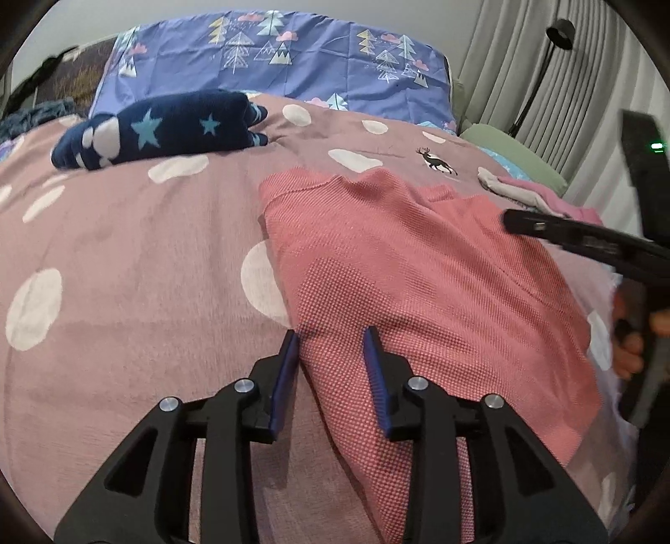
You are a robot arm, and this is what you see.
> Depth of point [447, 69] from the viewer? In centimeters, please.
86.7 centimeters
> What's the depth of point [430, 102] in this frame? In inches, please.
34.7 inches
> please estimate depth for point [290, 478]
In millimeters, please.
78 millimeters
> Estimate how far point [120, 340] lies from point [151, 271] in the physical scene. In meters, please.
0.048 meters
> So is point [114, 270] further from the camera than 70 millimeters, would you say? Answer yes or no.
yes
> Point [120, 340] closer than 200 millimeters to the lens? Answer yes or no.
yes
